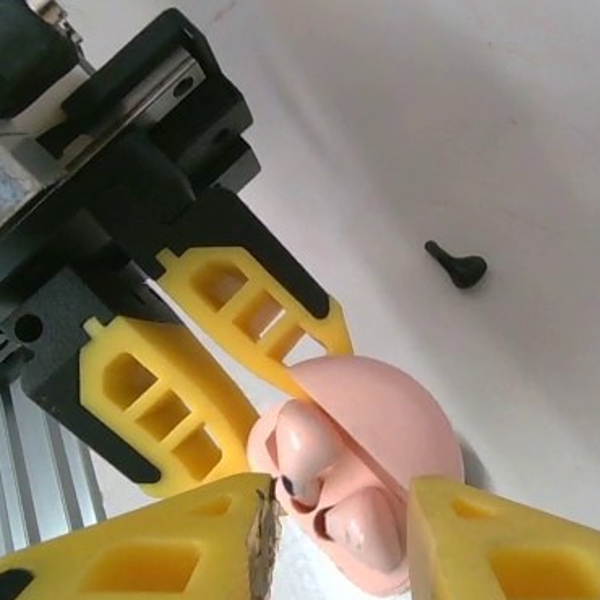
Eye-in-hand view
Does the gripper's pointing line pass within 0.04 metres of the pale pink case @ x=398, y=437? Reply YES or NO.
YES

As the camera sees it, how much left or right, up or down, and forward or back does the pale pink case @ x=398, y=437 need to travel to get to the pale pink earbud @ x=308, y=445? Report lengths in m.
left: 0.017 metres, down: 0.000 metres and back: 0.004 metres

